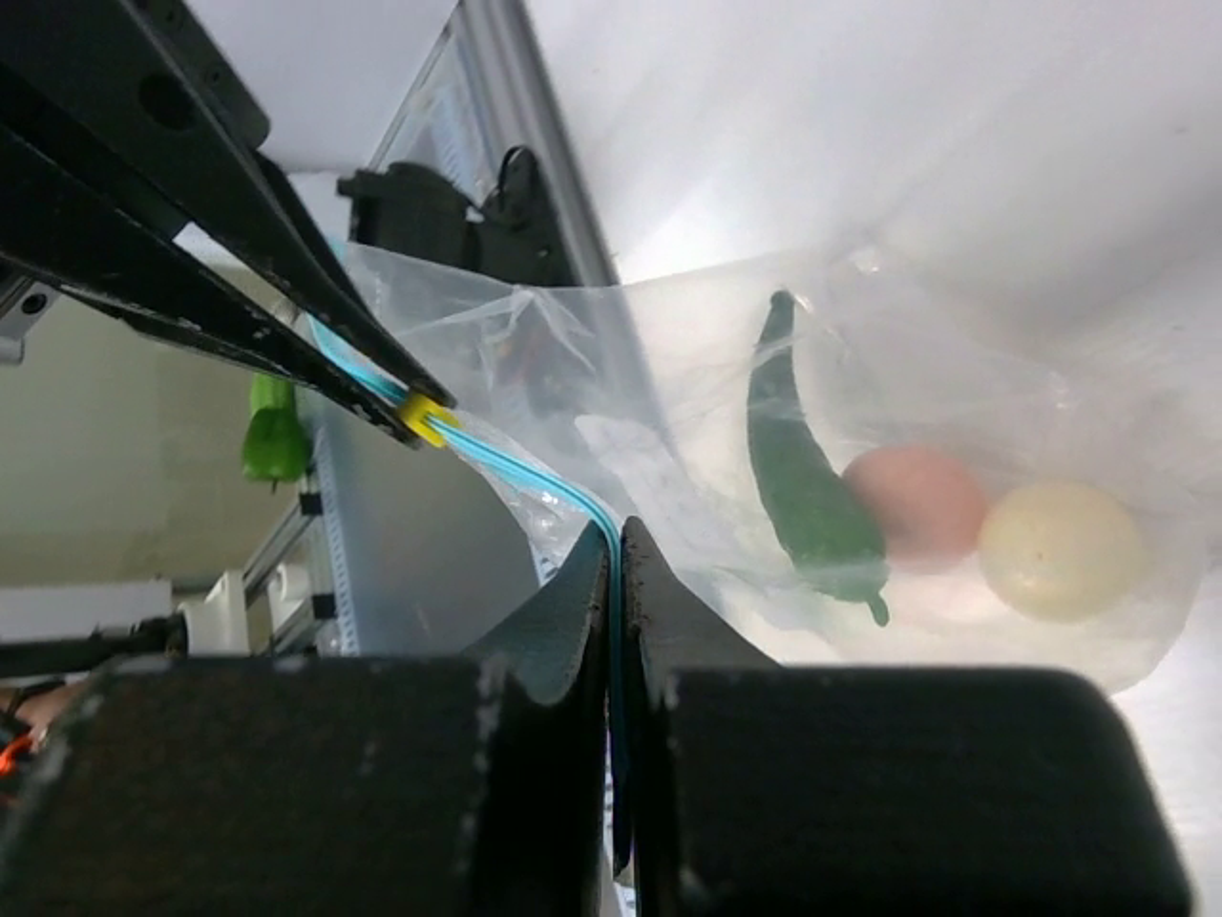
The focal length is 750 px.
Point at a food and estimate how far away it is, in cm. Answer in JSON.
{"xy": [1062, 549], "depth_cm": 27.3}
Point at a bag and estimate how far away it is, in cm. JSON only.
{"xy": [875, 486], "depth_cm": 33.5}
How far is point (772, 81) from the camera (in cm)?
39.5
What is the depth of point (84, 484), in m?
1.684
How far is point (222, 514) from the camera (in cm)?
194.0
